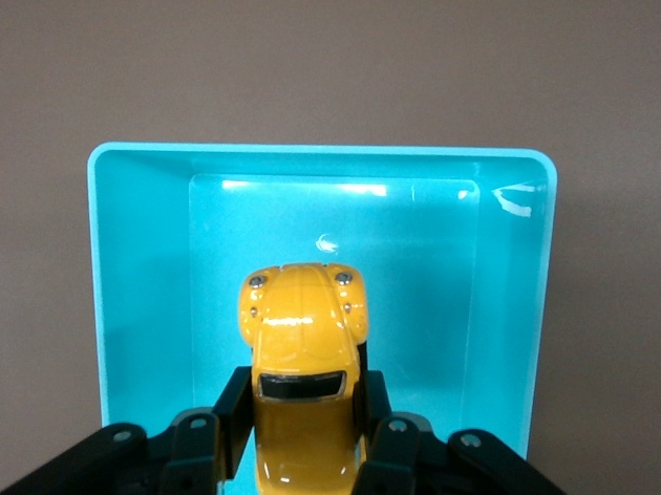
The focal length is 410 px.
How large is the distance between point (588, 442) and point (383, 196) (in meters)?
0.248

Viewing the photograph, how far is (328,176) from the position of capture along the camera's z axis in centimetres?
30.7

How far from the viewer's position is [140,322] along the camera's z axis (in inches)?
10.59

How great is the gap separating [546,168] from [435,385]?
0.620 ft

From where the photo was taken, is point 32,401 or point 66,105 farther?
point 32,401

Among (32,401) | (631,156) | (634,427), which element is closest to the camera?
(631,156)

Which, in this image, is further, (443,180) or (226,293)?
(226,293)

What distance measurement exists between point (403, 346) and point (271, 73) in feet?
0.753

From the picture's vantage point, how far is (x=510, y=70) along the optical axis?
11.26 inches

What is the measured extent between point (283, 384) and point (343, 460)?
0.035 meters

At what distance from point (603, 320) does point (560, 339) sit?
3.4 cm

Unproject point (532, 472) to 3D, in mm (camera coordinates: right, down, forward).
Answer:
(48, 54, 95)

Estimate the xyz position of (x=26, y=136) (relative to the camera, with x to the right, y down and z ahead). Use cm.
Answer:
(-24.7, -9.0, 33.0)

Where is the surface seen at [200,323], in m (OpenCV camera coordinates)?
(-0.106, 0.062, 0.331)

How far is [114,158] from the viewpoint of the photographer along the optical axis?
23.3cm

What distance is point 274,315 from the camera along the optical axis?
14.2 centimetres

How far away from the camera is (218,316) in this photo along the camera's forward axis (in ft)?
1.081

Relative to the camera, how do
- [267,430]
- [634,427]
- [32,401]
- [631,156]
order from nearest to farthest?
[267,430]
[631,156]
[634,427]
[32,401]

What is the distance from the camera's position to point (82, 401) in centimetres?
35.2

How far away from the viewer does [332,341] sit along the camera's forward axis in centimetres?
14.1

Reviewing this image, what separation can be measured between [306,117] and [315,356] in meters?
0.213

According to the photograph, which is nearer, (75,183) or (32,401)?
(75,183)

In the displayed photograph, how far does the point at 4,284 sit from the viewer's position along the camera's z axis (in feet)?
1.137
